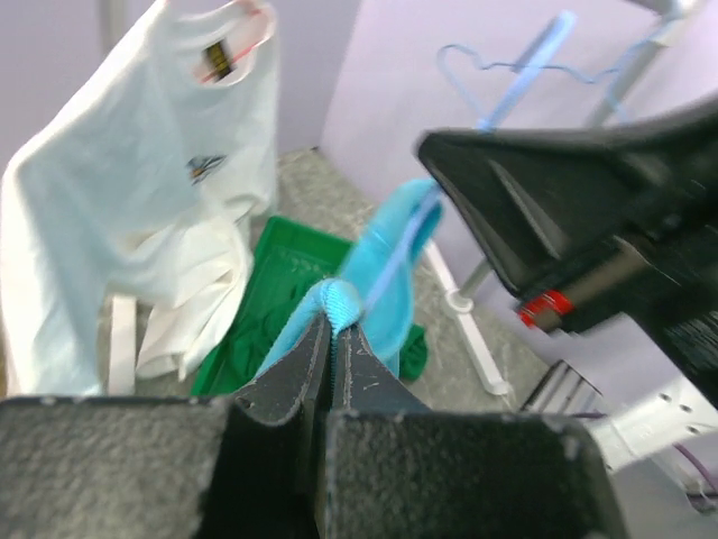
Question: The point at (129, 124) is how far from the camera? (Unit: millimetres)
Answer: 347 millimeters

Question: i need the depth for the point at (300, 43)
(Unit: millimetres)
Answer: 787 millimeters

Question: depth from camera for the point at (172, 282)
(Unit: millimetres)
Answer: 596 millimeters

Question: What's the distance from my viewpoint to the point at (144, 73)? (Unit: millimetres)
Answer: 329 millimeters

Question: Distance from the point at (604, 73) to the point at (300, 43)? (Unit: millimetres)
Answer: 506 millimeters

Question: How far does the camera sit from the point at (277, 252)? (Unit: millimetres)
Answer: 786 millimeters

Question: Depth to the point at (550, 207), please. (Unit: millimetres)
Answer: 166 millimeters

